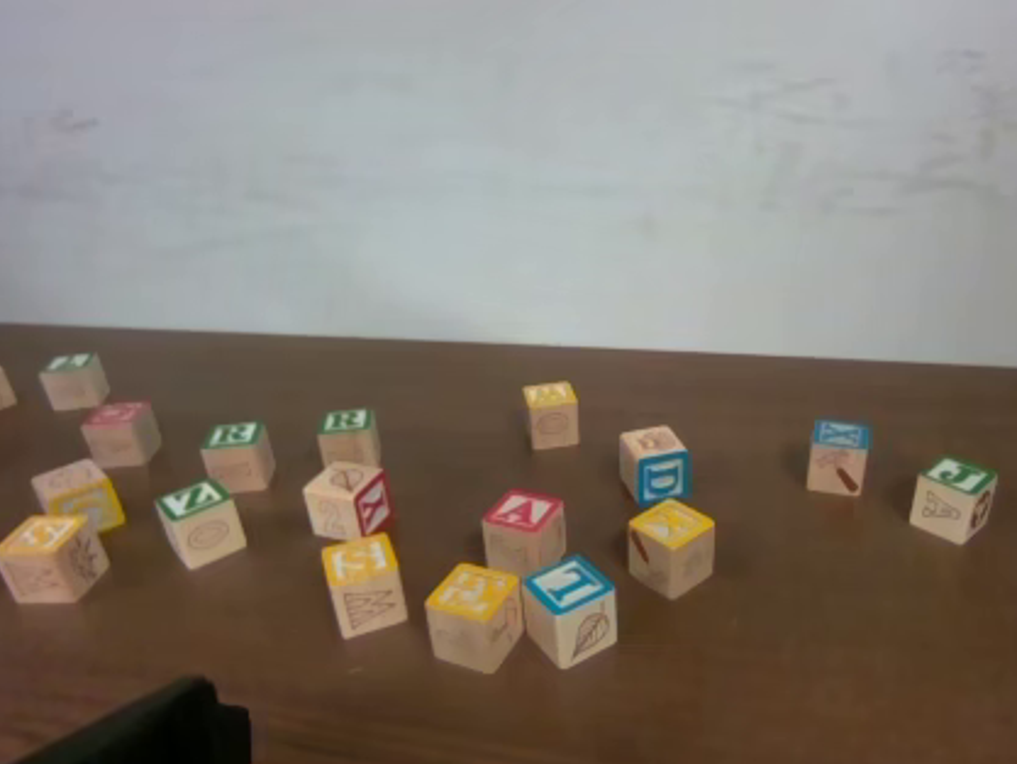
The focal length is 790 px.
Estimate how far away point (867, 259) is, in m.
0.58
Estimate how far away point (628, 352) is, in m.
0.64
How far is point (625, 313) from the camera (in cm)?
63.4
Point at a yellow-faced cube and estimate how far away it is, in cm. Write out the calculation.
Location: (357, 562)
Endpoints: (354, 540), (376, 628)
Apparent size = √((376 - 354)² + (628 - 540)²) = 91 px
Actual size ≈ 4.1 cm
Distance = focal length · actual size / apparent size = 790 · 4.1 / 91 = 35.6 cm
